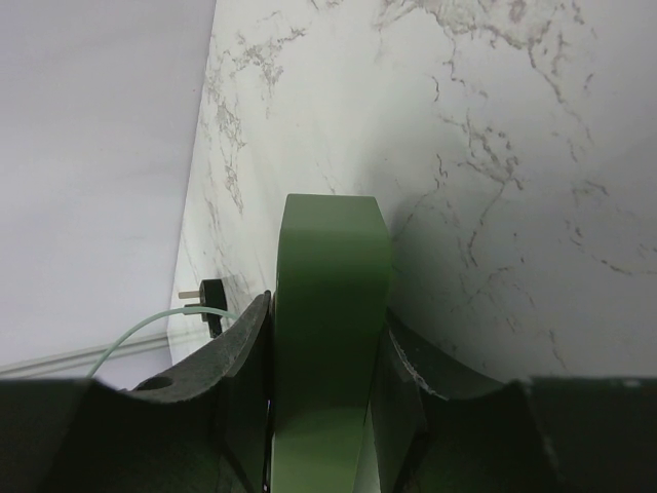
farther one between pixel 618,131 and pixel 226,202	pixel 226,202
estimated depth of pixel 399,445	7.8 centimetres
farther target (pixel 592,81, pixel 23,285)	pixel 23,285
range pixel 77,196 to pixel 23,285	21.8 centimetres
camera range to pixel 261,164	24.4 centimetres
